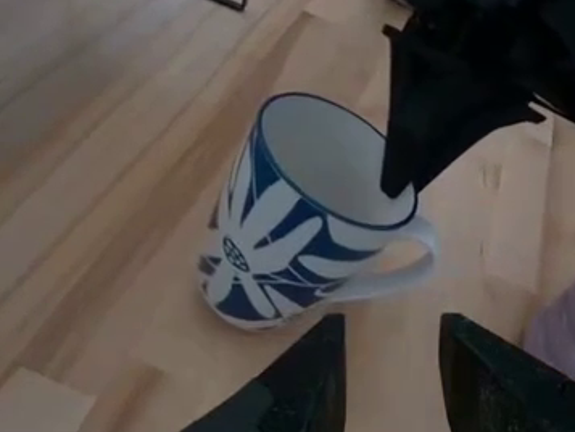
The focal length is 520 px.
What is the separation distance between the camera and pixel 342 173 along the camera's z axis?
261 mm

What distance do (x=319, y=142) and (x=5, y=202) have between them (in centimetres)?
19.5

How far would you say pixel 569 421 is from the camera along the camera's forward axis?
0.188ft

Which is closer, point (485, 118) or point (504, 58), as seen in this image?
point (504, 58)

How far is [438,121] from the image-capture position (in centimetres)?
23.5

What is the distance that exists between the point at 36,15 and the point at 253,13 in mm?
183

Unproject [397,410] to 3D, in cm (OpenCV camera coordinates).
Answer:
(6.2, 11.0, 28.4)

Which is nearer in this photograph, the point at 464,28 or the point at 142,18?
the point at 464,28

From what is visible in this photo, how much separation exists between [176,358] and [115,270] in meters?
0.066

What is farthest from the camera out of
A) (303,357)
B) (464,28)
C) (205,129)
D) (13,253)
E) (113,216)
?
(205,129)

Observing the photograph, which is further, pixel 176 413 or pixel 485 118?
pixel 176 413

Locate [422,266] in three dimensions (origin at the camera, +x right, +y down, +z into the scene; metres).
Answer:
(0.070, 0.026, 0.260)

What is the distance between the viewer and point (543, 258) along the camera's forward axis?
0.382m

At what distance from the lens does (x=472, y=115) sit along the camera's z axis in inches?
9.27

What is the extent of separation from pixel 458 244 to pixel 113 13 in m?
0.344

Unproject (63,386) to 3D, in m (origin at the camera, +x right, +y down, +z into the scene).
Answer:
(-0.108, 0.083, 0.263)

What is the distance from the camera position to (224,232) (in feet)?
0.827

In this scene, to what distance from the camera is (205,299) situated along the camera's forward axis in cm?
30.8

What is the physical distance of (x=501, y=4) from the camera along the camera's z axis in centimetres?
20.0

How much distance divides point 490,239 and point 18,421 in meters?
0.319

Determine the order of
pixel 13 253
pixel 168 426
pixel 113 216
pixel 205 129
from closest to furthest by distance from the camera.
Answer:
pixel 168 426 < pixel 13 253 < pixel 113 216 < pixel 205 129

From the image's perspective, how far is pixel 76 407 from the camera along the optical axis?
25.8 centimetres

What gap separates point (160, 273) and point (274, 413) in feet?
0.853
